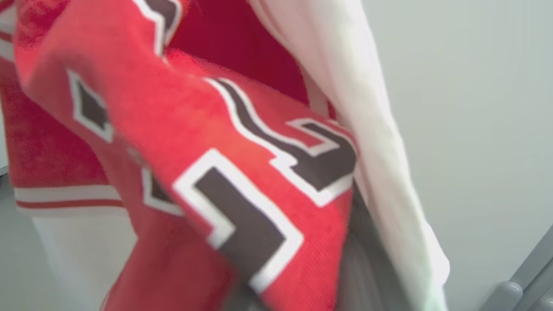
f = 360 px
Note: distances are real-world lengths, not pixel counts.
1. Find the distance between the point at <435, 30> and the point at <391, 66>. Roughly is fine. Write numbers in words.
Eight centimetres.
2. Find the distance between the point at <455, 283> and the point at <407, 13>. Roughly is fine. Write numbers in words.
Forty-five centimetres.
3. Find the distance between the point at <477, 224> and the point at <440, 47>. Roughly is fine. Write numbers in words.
Twenty-eight centimetres.
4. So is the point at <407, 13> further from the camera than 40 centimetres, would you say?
Yes.
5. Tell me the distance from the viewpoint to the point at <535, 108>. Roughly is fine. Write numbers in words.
Forty-six centimetres.
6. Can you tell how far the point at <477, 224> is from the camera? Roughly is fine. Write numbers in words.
Fifty-six centimetres.
